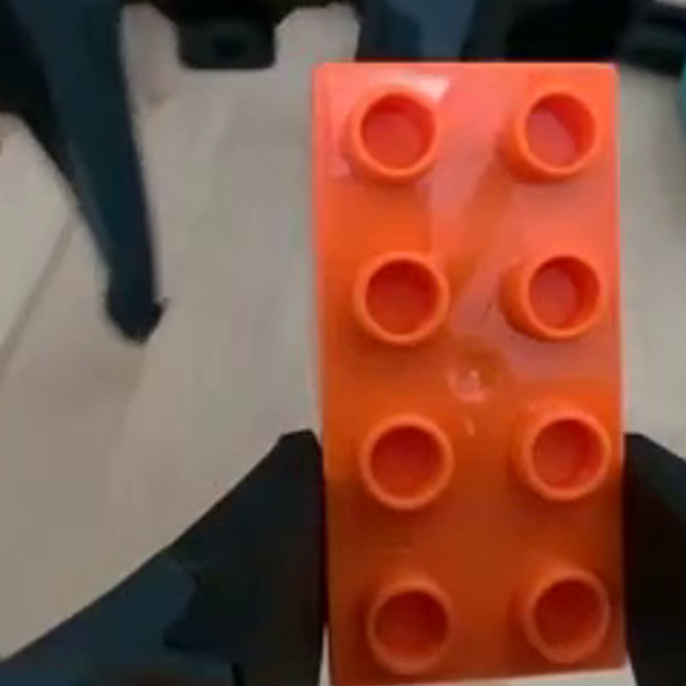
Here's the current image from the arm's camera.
width (the orange block): 3 cm.
camera depth of the orange block: 9 cm.
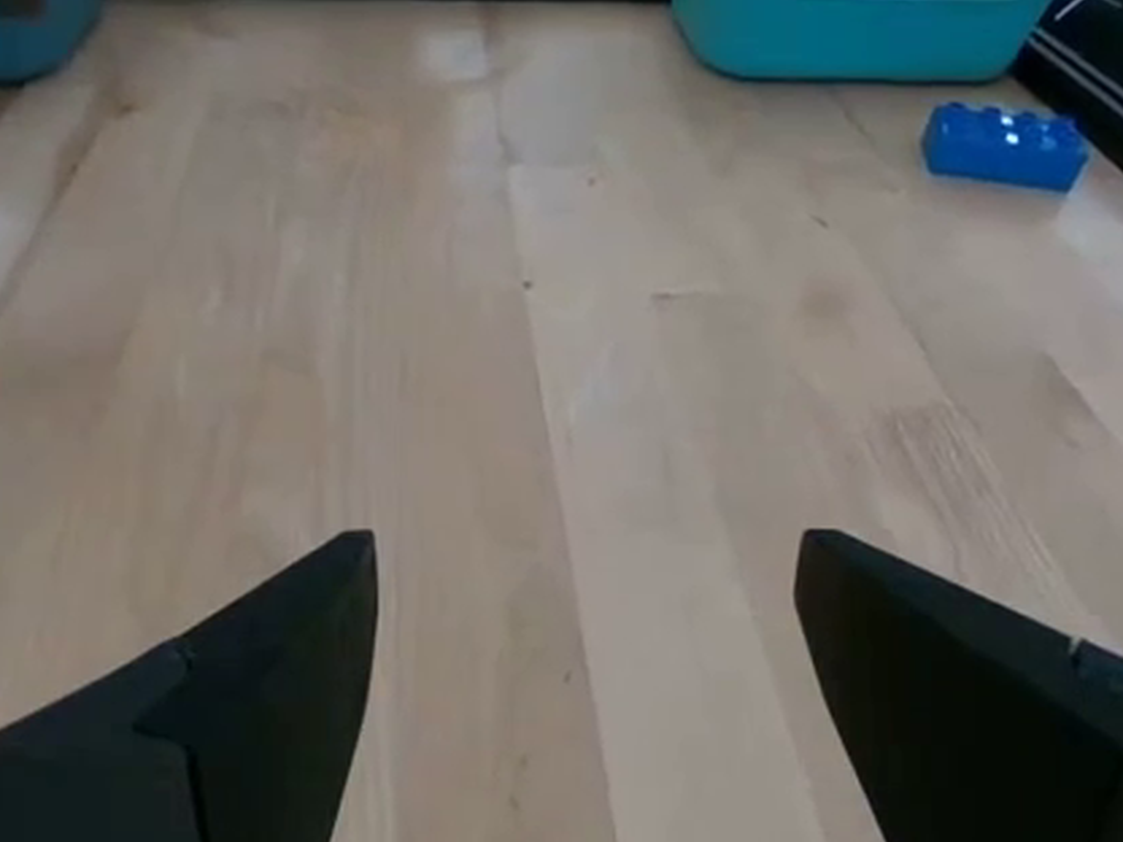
width (the blue block): 3 cm.
camera depth of the blue block: 39 cm.
